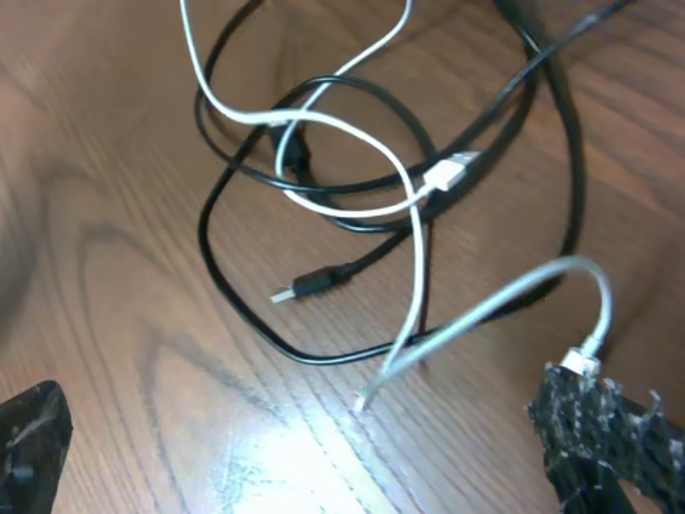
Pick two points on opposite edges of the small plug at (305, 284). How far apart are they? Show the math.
Real span: about 4.0 cm
Edges: (273, 296), (341, 273)
Apparent span = sqrt((341 - 273)^2 + (296 - 273)^2) = 72 px
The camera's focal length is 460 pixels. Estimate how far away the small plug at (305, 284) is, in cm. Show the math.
Depth = focal length * real span / apparent span = 460 * 4.0 / 72 = 25.6 cm
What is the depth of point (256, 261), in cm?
26.9
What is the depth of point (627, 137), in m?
0.201
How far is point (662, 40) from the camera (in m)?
0.206
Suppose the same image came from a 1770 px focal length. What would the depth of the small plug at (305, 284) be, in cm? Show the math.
Depth = focal length * real span / apparent span = 1770 * 4.0 / 72 = 98.3 cm
